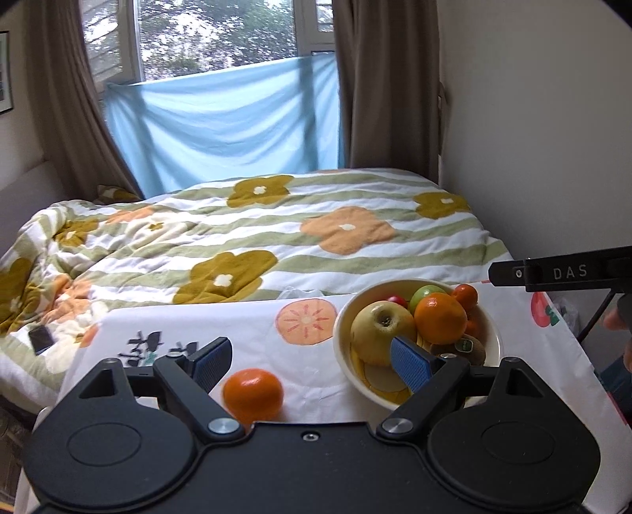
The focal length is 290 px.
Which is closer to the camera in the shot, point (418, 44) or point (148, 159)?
point (418, 44)

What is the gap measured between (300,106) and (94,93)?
115.1 centimetres

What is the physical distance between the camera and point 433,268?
0.72 metres

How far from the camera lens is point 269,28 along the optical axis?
109.7 cm

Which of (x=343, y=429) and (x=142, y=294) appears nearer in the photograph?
(x=343, y=429)

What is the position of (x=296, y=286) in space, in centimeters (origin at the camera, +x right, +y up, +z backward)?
(-3.4, -2.8, -69.9)

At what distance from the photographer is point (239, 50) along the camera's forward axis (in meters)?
1.14

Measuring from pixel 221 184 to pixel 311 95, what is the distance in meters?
0.67

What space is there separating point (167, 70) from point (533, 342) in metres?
1.77

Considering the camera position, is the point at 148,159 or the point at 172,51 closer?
the point at 172,51

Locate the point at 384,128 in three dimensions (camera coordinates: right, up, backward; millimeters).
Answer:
(364, 720, -1304)

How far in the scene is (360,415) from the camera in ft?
0.89

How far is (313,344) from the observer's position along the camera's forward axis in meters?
0.35

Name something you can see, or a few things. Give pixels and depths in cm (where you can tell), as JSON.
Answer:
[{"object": "white printed cloth", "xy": [316, 356], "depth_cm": 33.6}, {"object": "quilt", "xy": [40, 339]}, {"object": "cream bowl", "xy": [340, 336], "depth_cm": 31.6}, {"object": "bed", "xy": [276, 233], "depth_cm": 90.3}]

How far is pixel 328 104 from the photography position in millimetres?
1375

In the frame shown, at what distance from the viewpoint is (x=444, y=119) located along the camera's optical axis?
119.9 cm

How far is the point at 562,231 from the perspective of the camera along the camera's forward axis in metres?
0.65

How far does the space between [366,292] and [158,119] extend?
1.54 meters
